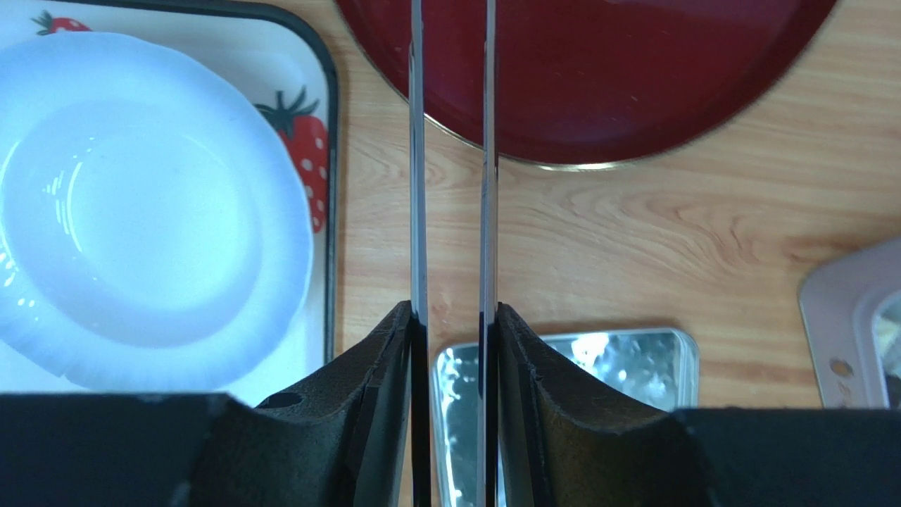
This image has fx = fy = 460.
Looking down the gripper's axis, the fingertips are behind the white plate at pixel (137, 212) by 4.8 in.
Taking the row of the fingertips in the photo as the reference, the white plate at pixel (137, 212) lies above it.
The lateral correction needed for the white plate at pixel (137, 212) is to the left.
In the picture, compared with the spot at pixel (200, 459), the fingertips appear higher.
